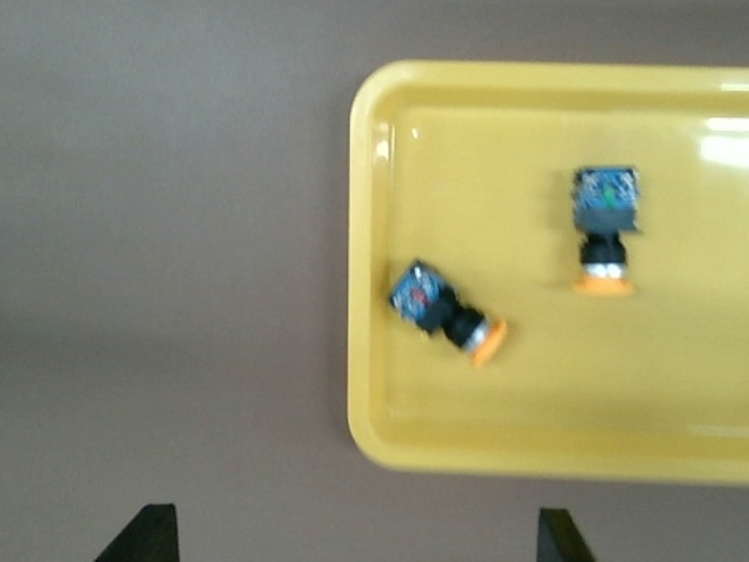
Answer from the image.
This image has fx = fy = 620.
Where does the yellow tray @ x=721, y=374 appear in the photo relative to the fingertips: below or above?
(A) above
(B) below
A
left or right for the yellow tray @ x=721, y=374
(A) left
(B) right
B
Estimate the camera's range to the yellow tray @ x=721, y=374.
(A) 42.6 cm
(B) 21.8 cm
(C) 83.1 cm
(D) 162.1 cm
A
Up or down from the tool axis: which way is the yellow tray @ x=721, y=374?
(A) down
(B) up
A
